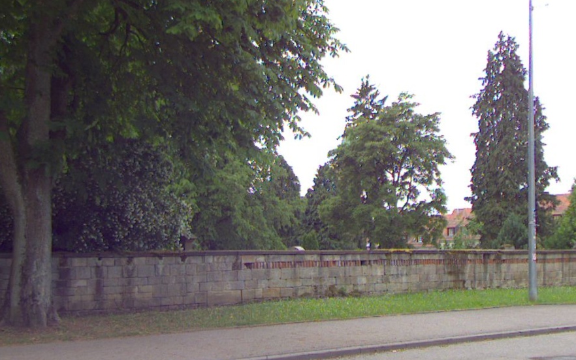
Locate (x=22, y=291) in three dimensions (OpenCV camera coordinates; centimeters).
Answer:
(-481, 193, 1136)

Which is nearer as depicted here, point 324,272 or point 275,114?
point 275,114

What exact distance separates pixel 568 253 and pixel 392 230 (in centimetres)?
2870

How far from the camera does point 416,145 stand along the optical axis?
53.8 metres

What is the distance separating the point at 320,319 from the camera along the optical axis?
12.8m

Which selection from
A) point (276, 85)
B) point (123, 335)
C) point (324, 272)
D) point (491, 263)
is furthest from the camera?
point (491, 263)

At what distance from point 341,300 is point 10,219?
7.73m

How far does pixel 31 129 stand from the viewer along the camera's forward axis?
39.1ft

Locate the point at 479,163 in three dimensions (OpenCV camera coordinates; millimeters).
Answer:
(16427, -1371, 56365)

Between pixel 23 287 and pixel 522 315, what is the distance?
10.2 m

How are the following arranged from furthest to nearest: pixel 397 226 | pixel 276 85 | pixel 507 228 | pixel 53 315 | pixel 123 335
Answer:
pixel 397 226 → pixel 507 228 → pixel 276 85 → pixel 53 315 → pixel 123 335

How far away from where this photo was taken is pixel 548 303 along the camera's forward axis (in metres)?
16.0

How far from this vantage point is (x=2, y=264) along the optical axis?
13.0 meters

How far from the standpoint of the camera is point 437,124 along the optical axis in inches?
2230

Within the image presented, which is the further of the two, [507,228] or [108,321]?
[507,228]

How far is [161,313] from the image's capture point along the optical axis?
1288 centimetres

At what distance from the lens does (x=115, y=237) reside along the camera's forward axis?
14.9 meters

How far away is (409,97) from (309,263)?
4018 cm

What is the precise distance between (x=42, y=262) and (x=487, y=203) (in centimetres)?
4830

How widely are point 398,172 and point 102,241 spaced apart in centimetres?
4881

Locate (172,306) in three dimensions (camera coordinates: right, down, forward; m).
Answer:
(-2.60, 2.72, 14.18)

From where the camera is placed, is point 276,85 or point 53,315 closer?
point 53,315

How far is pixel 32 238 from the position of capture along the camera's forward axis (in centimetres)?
1157
